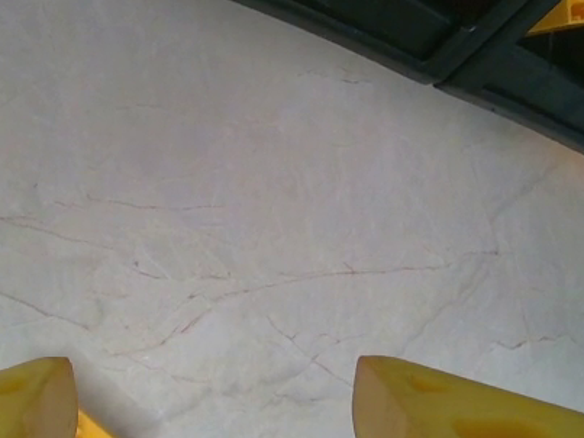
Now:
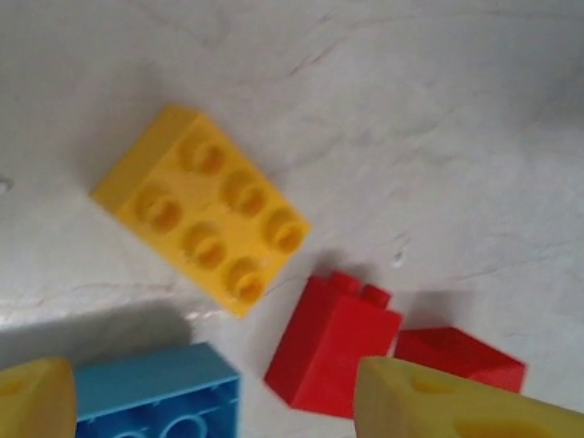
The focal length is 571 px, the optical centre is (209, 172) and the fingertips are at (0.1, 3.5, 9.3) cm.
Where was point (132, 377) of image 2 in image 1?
out of view
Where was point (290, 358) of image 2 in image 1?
out of view
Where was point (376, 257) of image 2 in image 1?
out of view
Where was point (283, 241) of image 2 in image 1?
out of view
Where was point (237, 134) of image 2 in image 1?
[110, 399]
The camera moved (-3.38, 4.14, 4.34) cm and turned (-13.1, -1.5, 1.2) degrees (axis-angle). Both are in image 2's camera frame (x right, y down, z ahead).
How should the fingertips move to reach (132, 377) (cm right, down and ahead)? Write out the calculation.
In image 1: out of view, so can't triangulate
Depth by eye ≈ 14.3 cm
Right of the camera = (x − centre x) × depth / focal length = (132 − 209) × 14.3 / 571 = -1.9 cm
Down from the camera = (y − centre y) × depth / focal length = (377 − 172) × 14.3 / 571 = 5.1 cm
Offset = (right, down, depth) − fingertips = (-1.9, 5.1, 14.3) − (0.1, 3.5, 9.3) = (-2.0, 1.6, 5.0) cm
Between the fingers? no
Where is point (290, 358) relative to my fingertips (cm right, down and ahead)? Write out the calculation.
In image 1: out of view, so can't triangulate
Depth by eye ≈ 17.7 cm
Right of the camera = (x − centre x) × depth / focal length = (290 − 209) × 17.7 / 571 = 2.5 cm
Down from the camera = (y − centre y) × depth / focal length = (358 − 172) × 17.7 / 571 = 5.8 cm
Offset = (right, down, depth) − fingertips = (2.5, 5.8, 17.7) − (0.1, 3.5, 9.3) = (2.4, 2.3, 8.4) cm
Between the fingers? no
